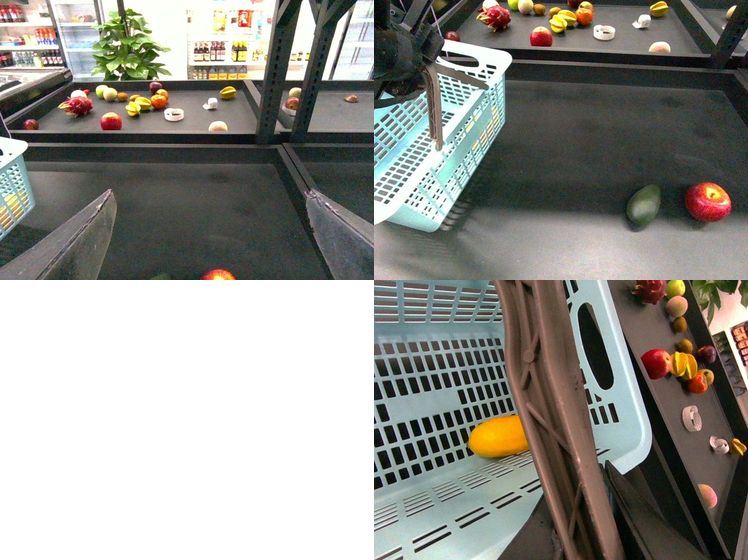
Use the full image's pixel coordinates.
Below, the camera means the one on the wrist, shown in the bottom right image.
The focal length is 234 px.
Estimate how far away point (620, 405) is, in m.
0.275
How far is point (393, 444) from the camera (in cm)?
28.4
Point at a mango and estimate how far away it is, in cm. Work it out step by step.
Position in the image: (497, 436)
Opposite edges: (490, 419), (501, 457)
Apparent size = √((501 - 490)² + (457 - 419)²) = 40 px
True size ≈ 5.1 cm
Depth = focal length · true size / apparent size = 234 · 5.1 / 40 = 29.8 cm
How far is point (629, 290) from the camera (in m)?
0.843
